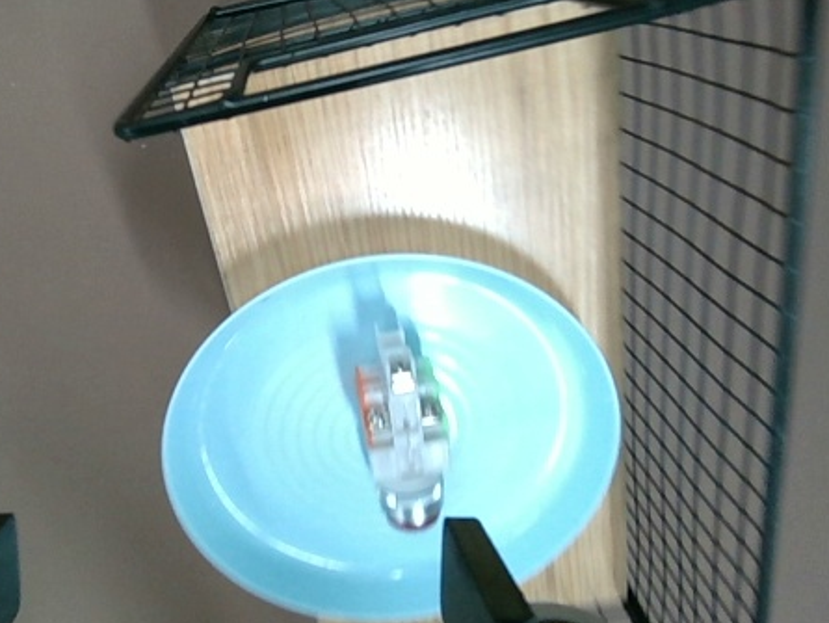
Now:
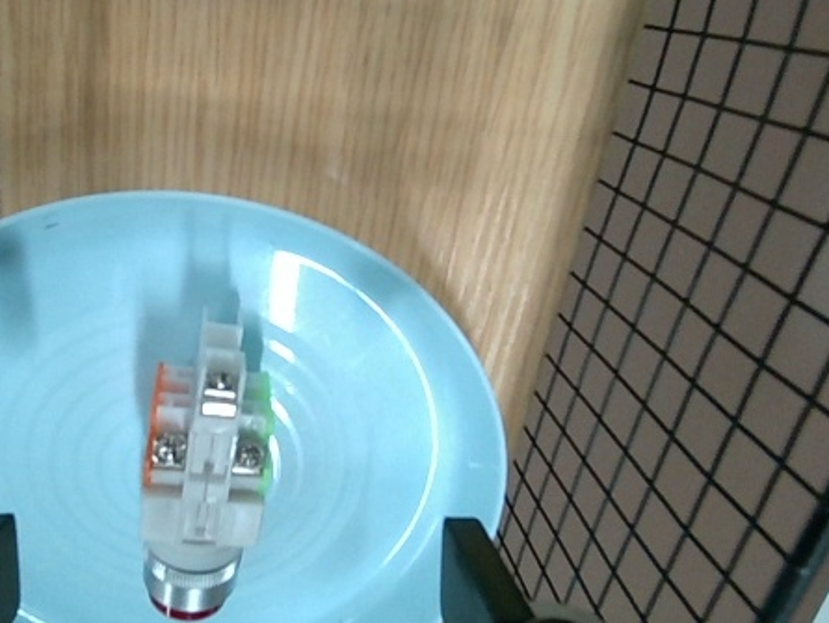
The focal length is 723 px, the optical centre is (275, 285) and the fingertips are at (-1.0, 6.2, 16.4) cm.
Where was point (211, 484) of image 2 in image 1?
[411, 435]
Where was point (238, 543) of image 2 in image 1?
[438, 471]
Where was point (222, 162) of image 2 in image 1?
[361, 233]
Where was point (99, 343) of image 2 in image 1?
[312, 363]
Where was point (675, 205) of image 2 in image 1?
[668, 179]
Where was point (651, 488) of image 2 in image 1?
[703, 369]
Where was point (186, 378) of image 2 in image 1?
[376, 371]
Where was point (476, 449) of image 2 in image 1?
[590, 369]
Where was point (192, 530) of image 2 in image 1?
[406, 468]
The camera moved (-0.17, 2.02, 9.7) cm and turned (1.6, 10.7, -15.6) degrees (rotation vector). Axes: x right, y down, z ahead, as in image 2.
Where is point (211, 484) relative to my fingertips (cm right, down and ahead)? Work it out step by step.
Match in image 1: (411, 435)
Lens distortion: small
With the camera's turn undone = (411, 435) rotated by (-1.6, -10.7, 15.6) degrees = (229, 467)
Shift in x = 229 - 211 = 18 px
Pixels from centre = 229 - 275 = -46 px
Depth = (focal length × move right - pixels from centre × move ahead) / shift = (723 × (-0.17) - (-46) × 9.7) / 18 = (-122.91 - (-446.2)) / 18 = 323.29 / 18 = 18.0 cm
Right of the camera = (x - centre x) × depth / focal length = (211 - 275) × 18.0 / 723 = -1.6 cm
Down from the camera = (y - centre y) × depth / focal length = (484 - 285) × 18.0 / 723 = 5.0 cm
From the fingertips = (right, down, depth) - fingertips = (-1.6, 5.0, 18.0) - (-1.0, 6.2, 16.4) = (-0.6, -1.2, 1.6) cm
Between the fingers? no
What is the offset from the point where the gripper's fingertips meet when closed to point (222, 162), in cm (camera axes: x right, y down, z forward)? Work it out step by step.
Match in image 1: (361, 233)
Lens distortion: small
With the camera's turn undone = (361, 233) rotated by (-1.6, -10.7, 15.6) degrees = (235, 260)
Shift in y = 260 - 162 = 98 px
Pixels from centre = 260 - 285 = -25 px
Depth = (focal length × move down - pixels from centre × move ahead) / shift = (723 × 2.02 - (-25) × 9.7) / 98 = (1460.46 - (-242.5)) / 98 = 1702.96 / 98 = 17.4 cm
Right of the camera = (x - centre x) × depth / focal length = (222 - 275) × 17.4 / 723 = -1.3 cm
Down from the camera = (y - centre y) × depth / focal length = (162 - 285) × 17.4 / 723 = -3.0 cm
From the fingertips = (right, down, depth) - fingertips = (-1.3, -3.0, 17.4) - (-1.0, 6.2, 16.4) = (-0.3, -9.2, 1.0) cm
Between the fingers? no
